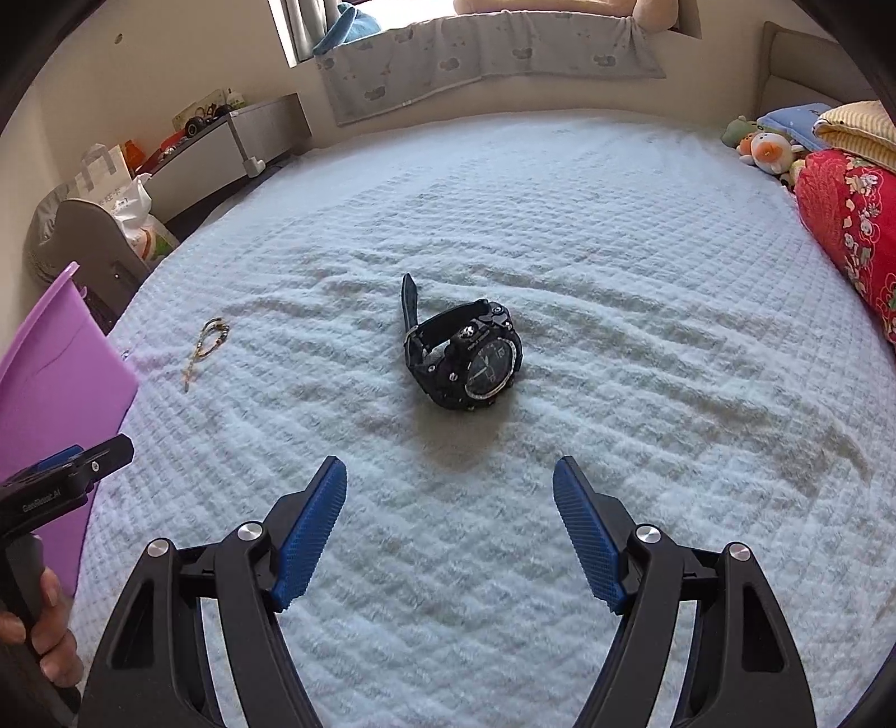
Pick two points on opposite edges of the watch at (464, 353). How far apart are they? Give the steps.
Physical size ≈ 7.5 cm
Endpoints: (405, 334), (518, 371)
Size in the image = sqrt((518 - 405)^2 + (371 - 334)^2) = 119 px
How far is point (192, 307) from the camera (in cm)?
38.4
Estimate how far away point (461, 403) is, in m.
0.195
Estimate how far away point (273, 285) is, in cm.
35.2
